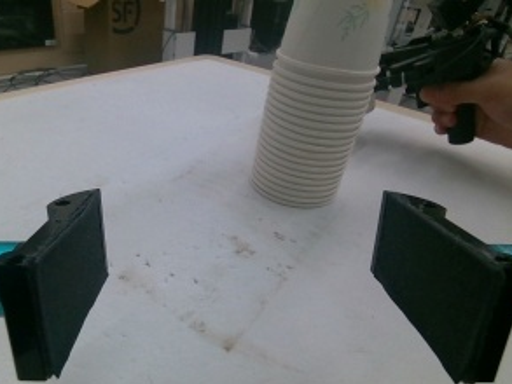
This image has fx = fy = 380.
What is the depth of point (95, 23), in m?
2.425
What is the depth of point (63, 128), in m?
0.367
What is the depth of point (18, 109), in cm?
39.2
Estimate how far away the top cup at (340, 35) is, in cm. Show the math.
Actual size ≈ 6.1 cm
Edges: (283, 35), (383, 35)
Apparent size = 383 − 283 = 100 px
Depth = focal length × actual size ÷ apparent size = 380 × 6.1 ÷ 100 = 23.2 cm
